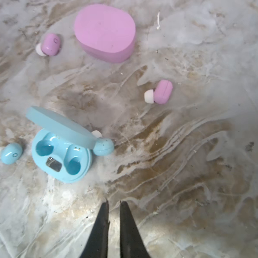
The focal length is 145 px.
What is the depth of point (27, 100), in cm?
16.1
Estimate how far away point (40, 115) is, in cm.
10.1
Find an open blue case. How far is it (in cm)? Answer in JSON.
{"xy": [58, 161], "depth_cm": 13.1}
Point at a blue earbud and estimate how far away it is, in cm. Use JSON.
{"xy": [10, 153], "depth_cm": 14.3}
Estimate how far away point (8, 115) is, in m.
0.162
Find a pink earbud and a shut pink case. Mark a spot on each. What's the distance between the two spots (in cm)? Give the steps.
Pink earbud: at (50, 43), depth: about 15.0 cm
Shut pink case: at (104, 31), depth: about 13.0 cm
Gap in the image plane: about 5.7 cm
Depth gap = 15.0 - 13.0 = 2.0 cm
Total distance = sqrt(gap in the image plane^2 + depth gap^2) = sqrt(5.7^2 + 2.0^2) = 6.0 cm
